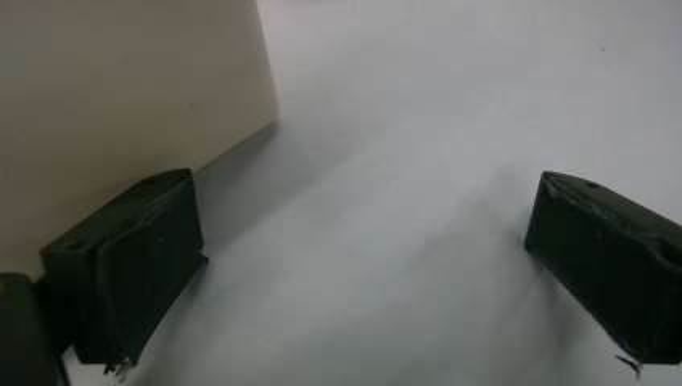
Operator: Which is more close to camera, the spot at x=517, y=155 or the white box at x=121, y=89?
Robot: the white box at x=121, y=89
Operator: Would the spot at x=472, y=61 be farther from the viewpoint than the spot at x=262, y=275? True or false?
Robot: true
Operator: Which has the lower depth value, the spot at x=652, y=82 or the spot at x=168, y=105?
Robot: the spot at x=168, y=105
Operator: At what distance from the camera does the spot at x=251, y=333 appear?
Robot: 0.087 meters
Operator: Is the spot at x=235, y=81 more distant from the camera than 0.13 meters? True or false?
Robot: false
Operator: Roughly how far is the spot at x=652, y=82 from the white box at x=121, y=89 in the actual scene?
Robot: 0.165 meters
